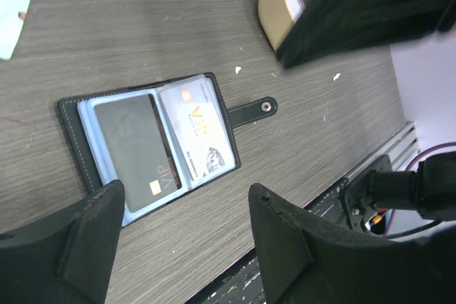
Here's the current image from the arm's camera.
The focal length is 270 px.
For the fingertips to be even with the dark card at (130, 145), the arm must advance 6 cm.
Projected onto the approach axis, the distance from the fingertips to the card holder at (72, 126) comes to 5 cm.
Aligning the TCP with the card holder at (72, 126) requires a shift to the left.
Straight-line range from the fingertips to the white card at (200, 126): 11 cm.
Taken left-right from the claw, the dark card at (130, 145) is located 4 cm to the left.
